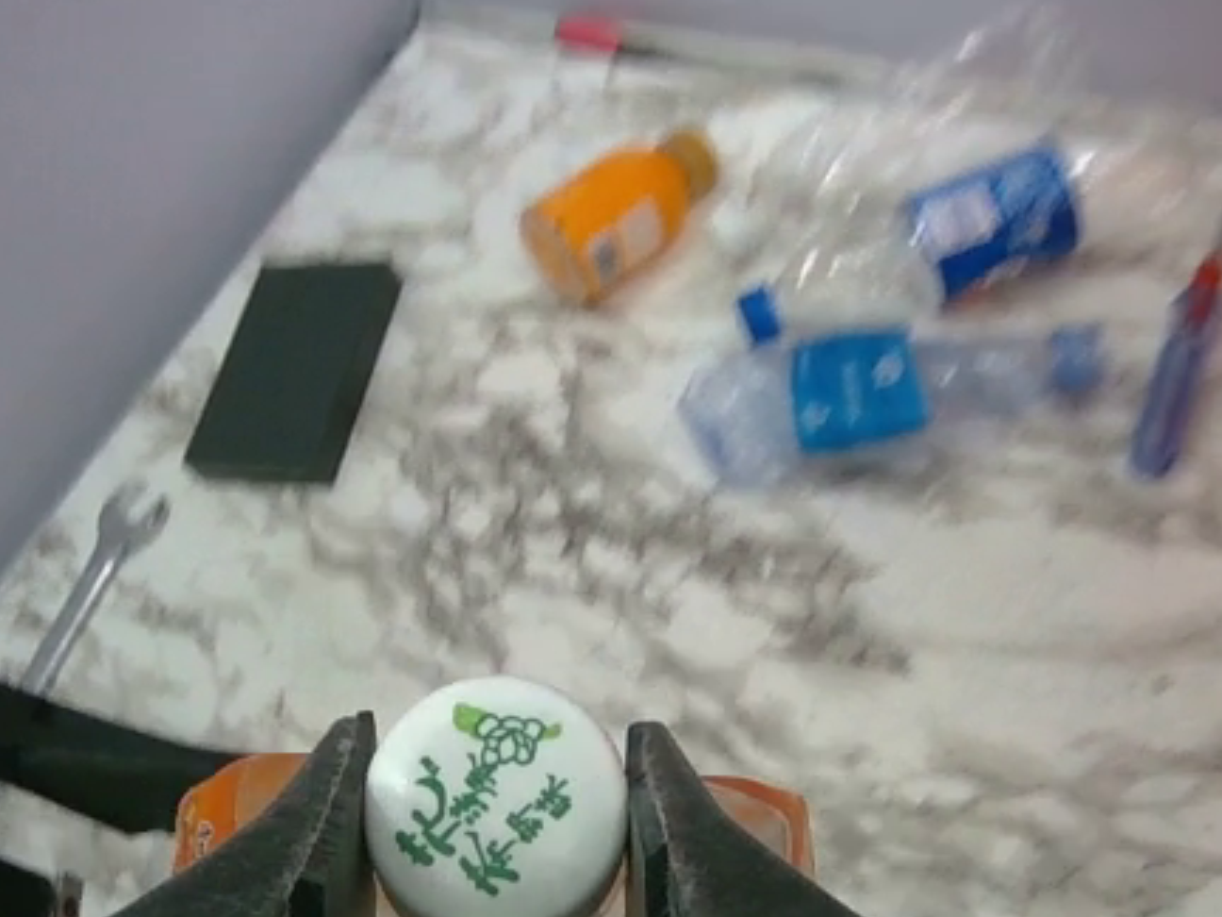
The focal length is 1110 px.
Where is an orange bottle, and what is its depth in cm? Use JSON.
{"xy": [620, 210], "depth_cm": 62.4}
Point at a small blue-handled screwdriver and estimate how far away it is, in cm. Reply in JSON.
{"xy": [1192, 326], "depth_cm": 52.4}
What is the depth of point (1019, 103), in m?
0.602
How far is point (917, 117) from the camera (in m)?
0.609
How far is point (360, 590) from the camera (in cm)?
63.7
